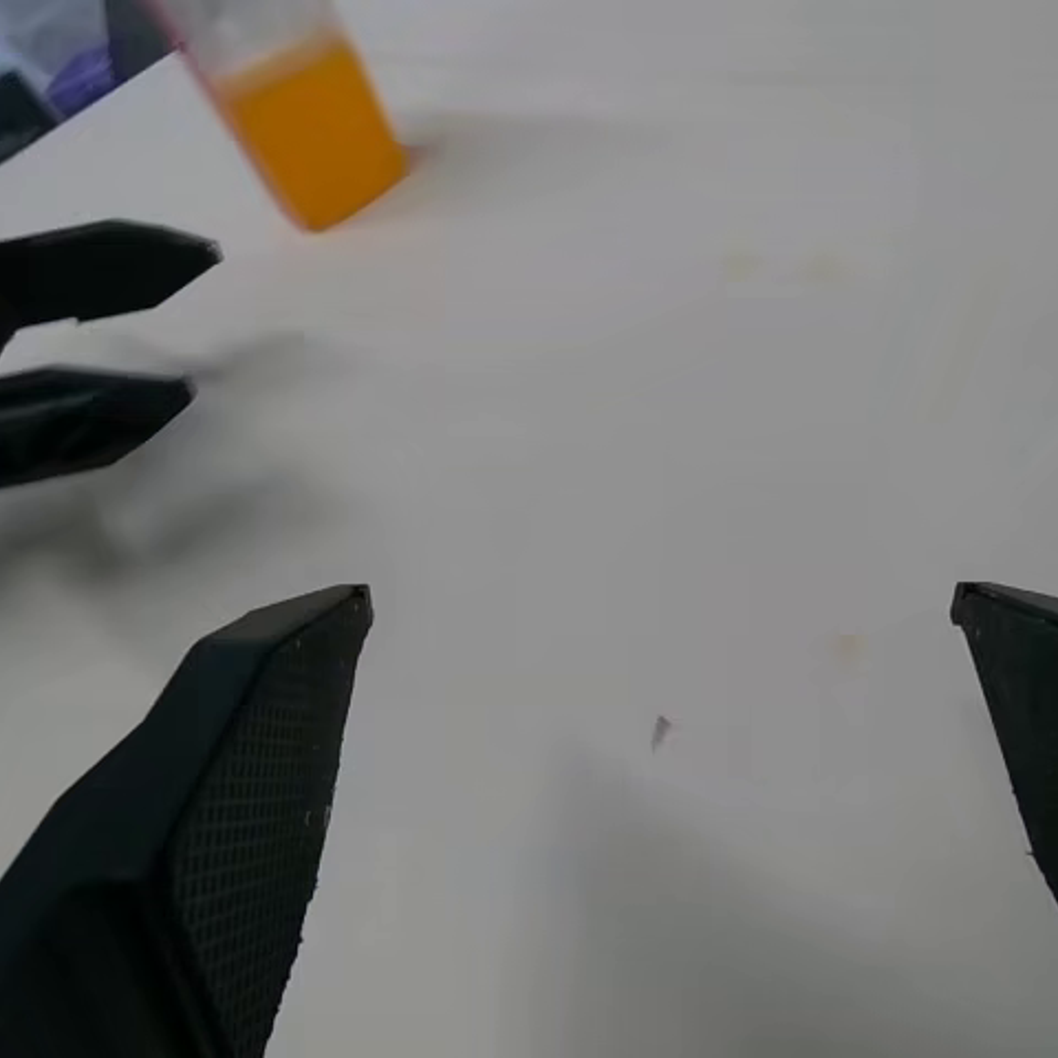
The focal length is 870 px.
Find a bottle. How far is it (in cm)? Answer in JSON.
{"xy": [281, 67], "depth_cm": 32.2}
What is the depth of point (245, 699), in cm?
6.8
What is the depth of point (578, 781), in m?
0.16
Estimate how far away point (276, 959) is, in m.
0.07
